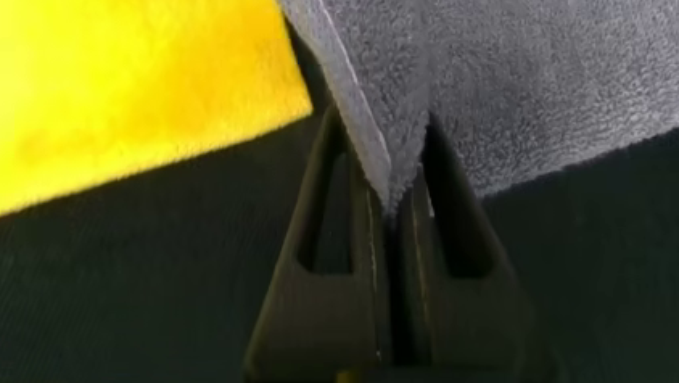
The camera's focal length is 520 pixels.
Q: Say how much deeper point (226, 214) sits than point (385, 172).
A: 7.3 centimeters.
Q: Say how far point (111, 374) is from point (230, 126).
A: 8.8 centimeters.
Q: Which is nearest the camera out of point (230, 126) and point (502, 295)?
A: Point (502, 295).
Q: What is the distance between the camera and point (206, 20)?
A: 15.4 centimeters.
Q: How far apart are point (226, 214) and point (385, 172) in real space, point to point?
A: 8.6 centimeters.
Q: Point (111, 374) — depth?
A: 16.4 centimeters.
